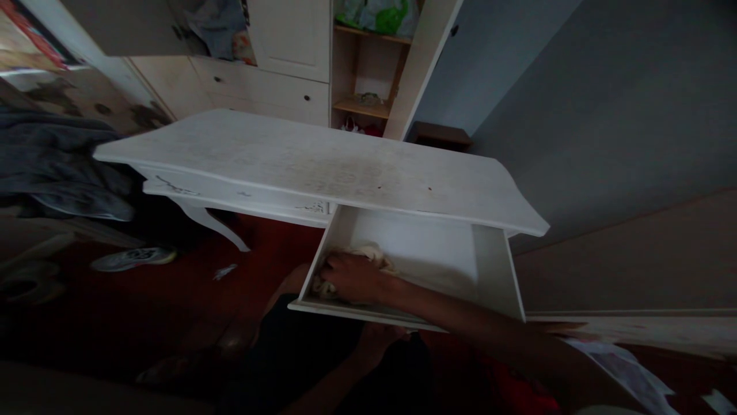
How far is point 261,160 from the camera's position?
0.417 metres

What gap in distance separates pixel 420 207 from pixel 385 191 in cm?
8.8

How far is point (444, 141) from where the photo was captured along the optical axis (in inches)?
61.60

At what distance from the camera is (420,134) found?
62.18 inches

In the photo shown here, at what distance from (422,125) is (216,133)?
1707 millimetres

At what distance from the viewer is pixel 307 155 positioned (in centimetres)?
46.1

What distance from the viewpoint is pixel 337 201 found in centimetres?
36.3

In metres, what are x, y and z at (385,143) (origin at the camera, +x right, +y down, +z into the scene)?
(0.064, -0.275, 0.573)

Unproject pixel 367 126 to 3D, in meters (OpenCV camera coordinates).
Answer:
(0.018, -0.956, 1.572)

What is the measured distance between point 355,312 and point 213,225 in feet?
2.242

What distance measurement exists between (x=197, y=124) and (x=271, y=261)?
824mm

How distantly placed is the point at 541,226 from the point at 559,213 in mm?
552

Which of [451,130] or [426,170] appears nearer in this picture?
[426,170]

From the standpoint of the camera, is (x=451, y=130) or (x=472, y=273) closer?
(x=472, y=273)

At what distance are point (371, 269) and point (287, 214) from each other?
0.309m

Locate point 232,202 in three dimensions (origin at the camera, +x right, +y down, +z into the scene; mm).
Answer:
(-347, -19, 467)

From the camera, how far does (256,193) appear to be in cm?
41.6

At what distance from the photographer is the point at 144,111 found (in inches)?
58.43

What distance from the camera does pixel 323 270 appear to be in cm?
33.3

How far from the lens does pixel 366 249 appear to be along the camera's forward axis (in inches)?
14.73
